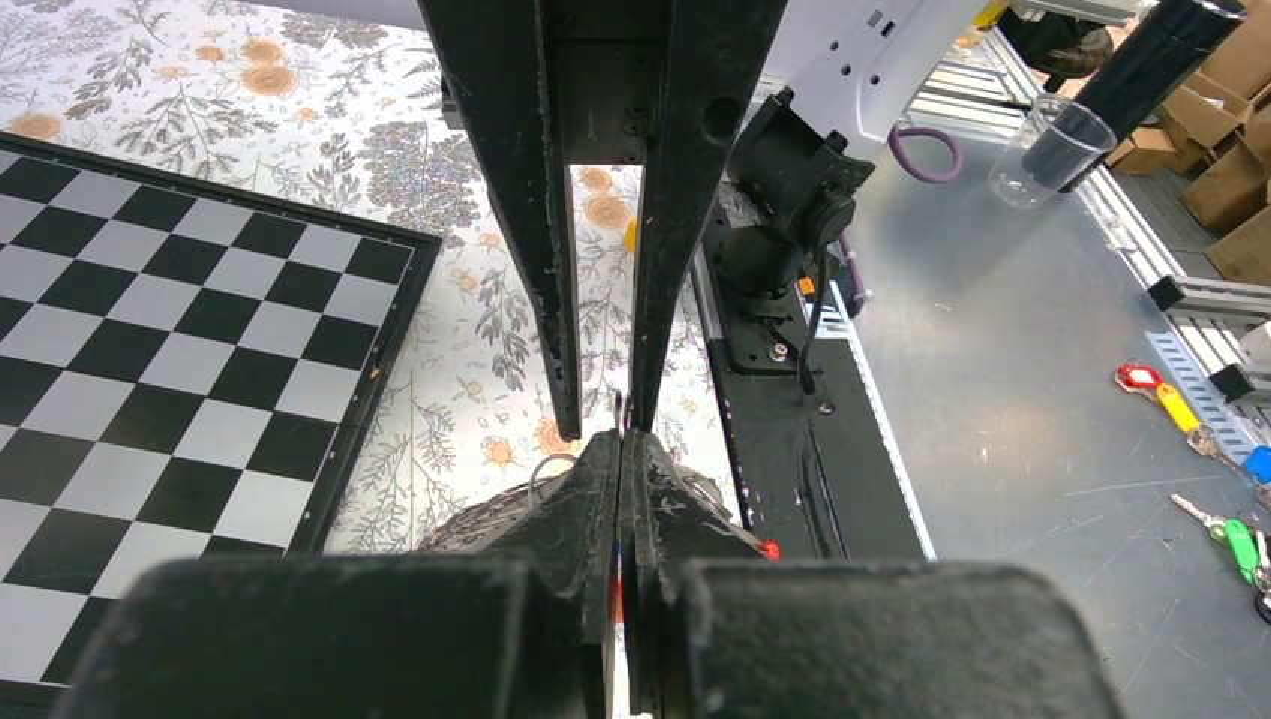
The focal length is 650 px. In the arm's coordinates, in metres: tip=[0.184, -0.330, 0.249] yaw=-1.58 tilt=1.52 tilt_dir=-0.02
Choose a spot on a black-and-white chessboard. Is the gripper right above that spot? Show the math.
Black-and-white chessboard: at (204, 306)
Going straight down, the gripper lands at: (537, 664)
Error right in the picture ≈ -0.217 m
Error up in the picture ≈ 0.182 m
Picture right, in the arm's axes = (cos(yaw), sin(yaw)) = (cos(-1.58), sin(-1.58)) = (-0.009, -1.000)
Picture up, in the arm's axes = (-sin(yaw), cos(yaw)) = (1.000, -0.009)
Move = error right × picture right + error up × picture up = -0.217 × (-0.009, -1.000) + 0.182 × (1.000, -0.009) = (0.184, 0.215) m
Goal = tip + move = (0.184, -0.330) + (0.184, 0.215) = (0.368, -0.115) m
Length of the move = √(0.184² + 0.215²) = 0.283 m
Lined up (within 0.02 m)? 0.283 ≥ 0.02, so no
